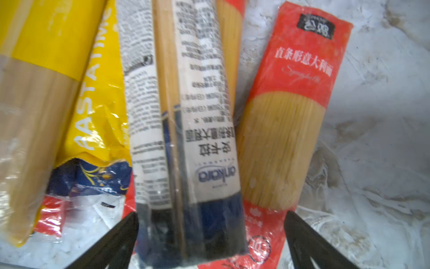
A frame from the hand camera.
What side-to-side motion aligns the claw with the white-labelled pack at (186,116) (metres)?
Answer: Left by 0.015 meters
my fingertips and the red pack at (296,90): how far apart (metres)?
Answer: 0.139 meters
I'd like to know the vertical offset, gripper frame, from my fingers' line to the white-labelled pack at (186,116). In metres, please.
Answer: Up by 0.054 meters
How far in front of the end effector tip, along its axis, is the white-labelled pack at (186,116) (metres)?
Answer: 0.028 meters
